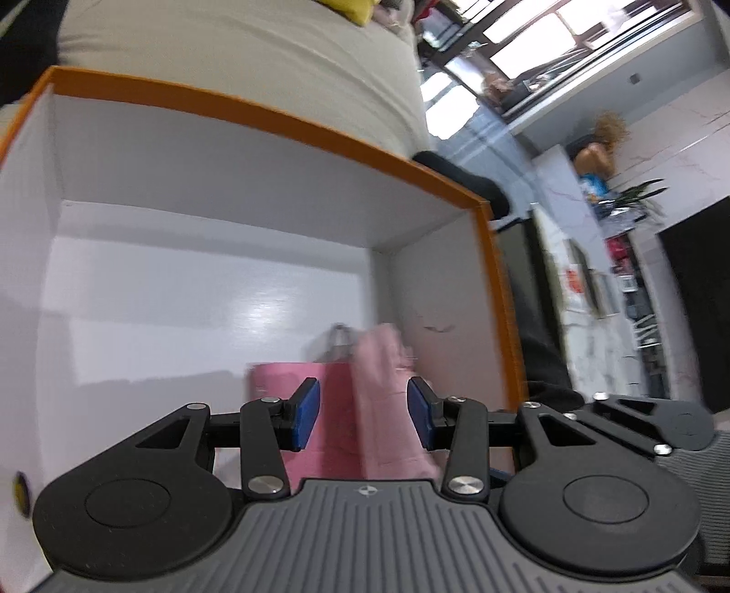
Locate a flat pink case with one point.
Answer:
(292, 388)

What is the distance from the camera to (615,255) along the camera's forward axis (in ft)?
4.946

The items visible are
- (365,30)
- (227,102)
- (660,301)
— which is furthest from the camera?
(660,301)

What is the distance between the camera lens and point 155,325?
165mm

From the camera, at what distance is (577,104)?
1640mm

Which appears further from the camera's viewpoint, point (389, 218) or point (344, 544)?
point (389, 218)

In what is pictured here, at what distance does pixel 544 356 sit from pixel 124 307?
325mm

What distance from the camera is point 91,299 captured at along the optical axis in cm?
14.3

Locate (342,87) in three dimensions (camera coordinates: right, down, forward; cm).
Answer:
(-3.6, -26.8, 34.9)

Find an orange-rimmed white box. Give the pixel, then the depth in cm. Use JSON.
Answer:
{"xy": [273, 118], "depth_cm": 14.3}

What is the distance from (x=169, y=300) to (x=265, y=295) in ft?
0.211

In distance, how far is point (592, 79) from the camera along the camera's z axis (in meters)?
1.451

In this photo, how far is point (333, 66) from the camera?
0.352 m

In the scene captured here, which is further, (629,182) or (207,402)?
(629,182)

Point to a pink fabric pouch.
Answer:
(383, 392)

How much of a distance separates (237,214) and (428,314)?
0.157m

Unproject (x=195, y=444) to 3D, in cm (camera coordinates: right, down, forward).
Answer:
(-4.2, 3.2, 6.8)

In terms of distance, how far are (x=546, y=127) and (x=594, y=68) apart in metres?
0.602

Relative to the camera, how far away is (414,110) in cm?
44.6

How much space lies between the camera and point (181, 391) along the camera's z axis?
165 mm
